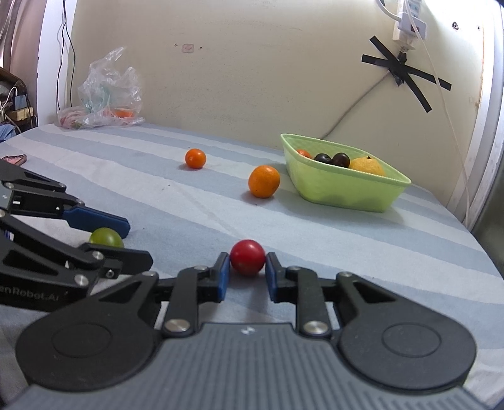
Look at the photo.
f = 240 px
Operator: Do you think the small orange tomato at (195, 158) is too wide for the gripper fingers if they open to 2 centimetres? Write 1 for yes and 0 for no.
Robot: 1
Operator: With the small orange tomato at (195, 158) as the goal, is the required motion of the light green basket at (346, 192) to the left or to the right in the image?
Robot: Left.
Operator: To reach the small orange tomato at (195, 158), which way would the green tomato at (105, 238) need to slide across the image, right or left?
Robot: Right.
